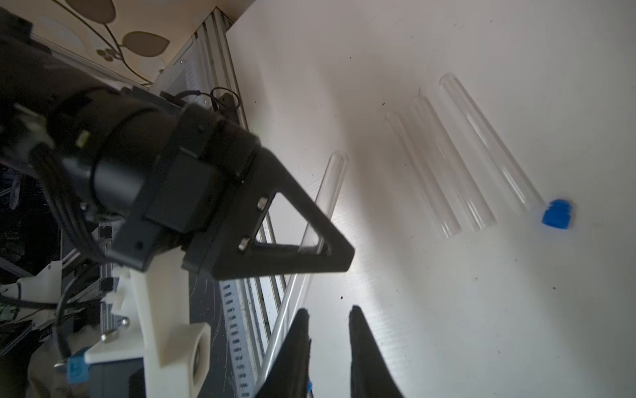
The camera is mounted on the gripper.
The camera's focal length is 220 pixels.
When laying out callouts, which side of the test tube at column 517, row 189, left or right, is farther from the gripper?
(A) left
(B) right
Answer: (B)
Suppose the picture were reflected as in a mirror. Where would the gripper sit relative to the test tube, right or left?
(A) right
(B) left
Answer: (A)
